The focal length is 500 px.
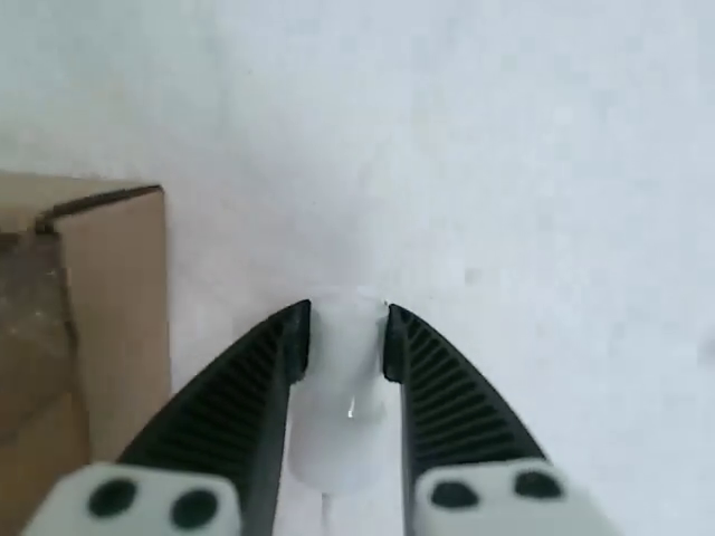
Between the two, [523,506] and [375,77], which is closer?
[523,506]

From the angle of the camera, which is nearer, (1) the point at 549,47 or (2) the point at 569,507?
(2) the point at 569,507

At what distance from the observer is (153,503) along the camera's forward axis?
7.2cm

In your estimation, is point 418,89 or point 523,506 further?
point 418,89

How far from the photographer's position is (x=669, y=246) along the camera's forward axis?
0.144 meters

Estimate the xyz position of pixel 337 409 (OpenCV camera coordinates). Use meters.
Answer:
(-0.009, 0.042, 0.151)

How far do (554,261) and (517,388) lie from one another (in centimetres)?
4.2

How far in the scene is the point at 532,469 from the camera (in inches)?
3.22

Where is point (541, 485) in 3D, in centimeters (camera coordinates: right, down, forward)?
(2.8, 3.4, 8.0)

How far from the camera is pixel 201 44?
0.438 feet

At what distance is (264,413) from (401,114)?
8.5 centimetres

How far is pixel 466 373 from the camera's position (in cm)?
10.9

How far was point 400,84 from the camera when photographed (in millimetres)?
133

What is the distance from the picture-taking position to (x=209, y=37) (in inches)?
5.24

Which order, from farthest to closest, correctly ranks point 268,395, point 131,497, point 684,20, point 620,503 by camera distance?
point 620,503
point 684,20
point 268,395
point 131,497

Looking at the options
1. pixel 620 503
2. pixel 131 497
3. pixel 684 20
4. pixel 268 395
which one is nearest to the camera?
pixel 131 497

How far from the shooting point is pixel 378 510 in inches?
6.89

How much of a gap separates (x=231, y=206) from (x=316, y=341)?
0.046 meters

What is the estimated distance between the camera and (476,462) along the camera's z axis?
87mm

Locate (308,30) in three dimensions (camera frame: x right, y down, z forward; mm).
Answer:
(-15, -62, 132)

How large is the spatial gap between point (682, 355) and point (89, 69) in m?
0.188

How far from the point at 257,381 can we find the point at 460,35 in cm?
9.9

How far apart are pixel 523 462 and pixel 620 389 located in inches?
3.55
